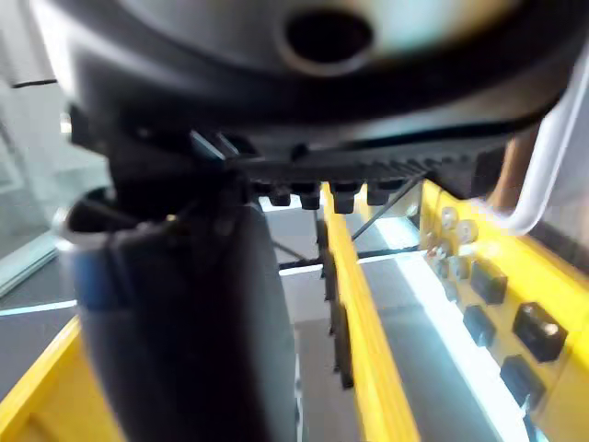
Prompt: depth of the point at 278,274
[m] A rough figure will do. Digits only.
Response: 0.08

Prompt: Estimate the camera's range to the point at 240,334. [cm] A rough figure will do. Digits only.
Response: 6

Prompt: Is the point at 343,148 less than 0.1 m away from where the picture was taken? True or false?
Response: true

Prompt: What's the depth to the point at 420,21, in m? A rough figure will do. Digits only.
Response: 0.04

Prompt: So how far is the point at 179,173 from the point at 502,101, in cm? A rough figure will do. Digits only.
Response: 6

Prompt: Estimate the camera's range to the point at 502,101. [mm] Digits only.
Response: 50

